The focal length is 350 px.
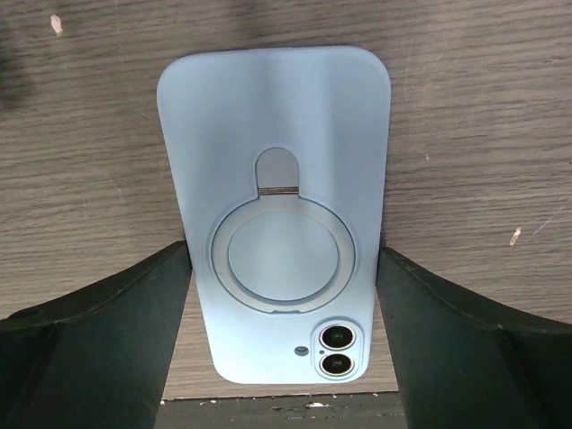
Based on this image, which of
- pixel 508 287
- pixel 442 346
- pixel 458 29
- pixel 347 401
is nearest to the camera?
pixel 442 346

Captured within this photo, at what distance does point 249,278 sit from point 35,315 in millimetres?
81

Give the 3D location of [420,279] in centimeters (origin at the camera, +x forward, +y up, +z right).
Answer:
(10.3, -1.9, 3.9)

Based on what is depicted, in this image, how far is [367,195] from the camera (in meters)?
0.130

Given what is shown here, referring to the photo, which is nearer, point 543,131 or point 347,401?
point 543,131

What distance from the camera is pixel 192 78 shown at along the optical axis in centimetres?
11.4

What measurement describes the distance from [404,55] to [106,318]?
0.379 ft

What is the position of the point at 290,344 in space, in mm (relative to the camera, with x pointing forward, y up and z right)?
(160, -59, 2)

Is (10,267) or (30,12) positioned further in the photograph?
(10,267)

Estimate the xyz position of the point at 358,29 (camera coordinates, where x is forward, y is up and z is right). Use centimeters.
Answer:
(11.1, 5.9, 2.3)

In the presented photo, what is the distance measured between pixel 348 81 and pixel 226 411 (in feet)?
0.626

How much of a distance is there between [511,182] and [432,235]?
35 mm

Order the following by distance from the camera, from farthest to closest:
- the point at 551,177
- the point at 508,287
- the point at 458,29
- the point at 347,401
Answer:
the point at 347,401, the point at 508,287, the point at 551,177, the point at 458,29

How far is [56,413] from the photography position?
0.069 m

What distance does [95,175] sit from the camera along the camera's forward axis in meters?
0.138

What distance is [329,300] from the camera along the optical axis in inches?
5.87

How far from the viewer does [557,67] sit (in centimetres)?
11.4

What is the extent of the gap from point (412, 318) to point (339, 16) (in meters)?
0.096

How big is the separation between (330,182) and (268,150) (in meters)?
0.025

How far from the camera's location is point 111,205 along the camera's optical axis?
144 mm

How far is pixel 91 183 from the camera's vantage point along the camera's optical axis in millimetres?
140

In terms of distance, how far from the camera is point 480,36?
0.363ft

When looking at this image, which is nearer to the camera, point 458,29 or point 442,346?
point 442,346
